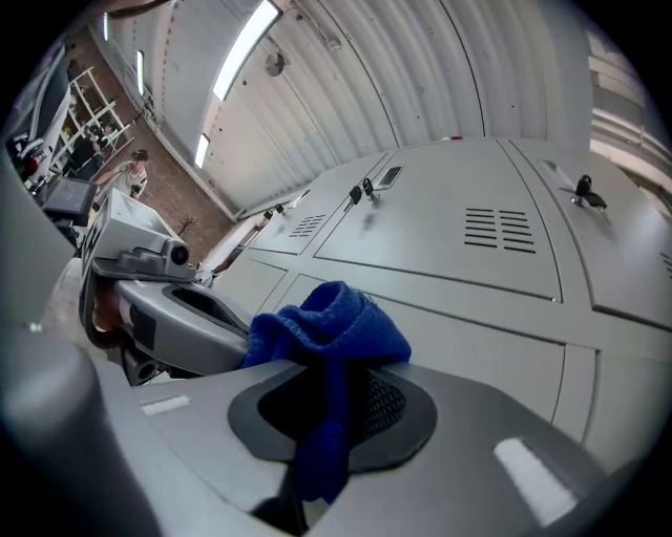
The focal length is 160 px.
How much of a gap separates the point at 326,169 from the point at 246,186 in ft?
7.14

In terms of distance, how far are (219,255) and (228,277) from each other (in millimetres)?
3778

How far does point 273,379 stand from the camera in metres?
0.06

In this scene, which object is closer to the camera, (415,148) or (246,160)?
(415,148)

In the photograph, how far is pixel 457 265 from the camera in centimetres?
11.3

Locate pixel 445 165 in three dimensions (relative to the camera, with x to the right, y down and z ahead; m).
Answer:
(0.194, -0.186, 0.217)

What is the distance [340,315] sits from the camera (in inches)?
3.13

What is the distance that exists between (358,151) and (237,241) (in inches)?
132.22

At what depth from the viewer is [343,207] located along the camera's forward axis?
10.93 inches

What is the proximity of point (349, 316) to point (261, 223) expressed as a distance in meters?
3.94

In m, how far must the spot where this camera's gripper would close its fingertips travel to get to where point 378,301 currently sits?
0.06

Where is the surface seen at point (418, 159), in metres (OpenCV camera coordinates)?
(0.176, -0.236, 0.277)

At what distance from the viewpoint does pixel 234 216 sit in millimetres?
3896

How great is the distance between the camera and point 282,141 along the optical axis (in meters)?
1.68

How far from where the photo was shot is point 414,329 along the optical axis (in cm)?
10.2

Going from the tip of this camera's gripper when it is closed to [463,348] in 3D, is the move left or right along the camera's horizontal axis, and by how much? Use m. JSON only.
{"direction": "right", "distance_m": 0.087}

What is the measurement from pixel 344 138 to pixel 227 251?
3.43 meters

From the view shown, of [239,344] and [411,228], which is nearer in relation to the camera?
[239,344]

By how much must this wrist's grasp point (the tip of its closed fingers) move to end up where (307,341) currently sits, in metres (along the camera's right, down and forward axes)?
(-0.008, -0.017, -0.030)

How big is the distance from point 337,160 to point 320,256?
1904 millimetres

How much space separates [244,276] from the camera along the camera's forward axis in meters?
0.30

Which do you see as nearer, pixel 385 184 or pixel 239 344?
pixel 239 344

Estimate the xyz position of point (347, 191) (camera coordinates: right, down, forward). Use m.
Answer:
(0.024, -0.171, 0.322)

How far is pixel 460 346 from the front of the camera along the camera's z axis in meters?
0.08

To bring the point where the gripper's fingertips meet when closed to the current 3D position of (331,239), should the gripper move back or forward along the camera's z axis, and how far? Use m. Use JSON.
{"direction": "forward", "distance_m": 0.121}

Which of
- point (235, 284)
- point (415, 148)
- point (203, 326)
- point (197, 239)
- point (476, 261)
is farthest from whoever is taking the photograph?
point (197, 239)

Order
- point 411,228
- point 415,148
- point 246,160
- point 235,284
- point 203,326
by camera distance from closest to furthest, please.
1. point 203,326
2. point 411,228
3. point 235,284
4. point 415,148
5. point 246,160
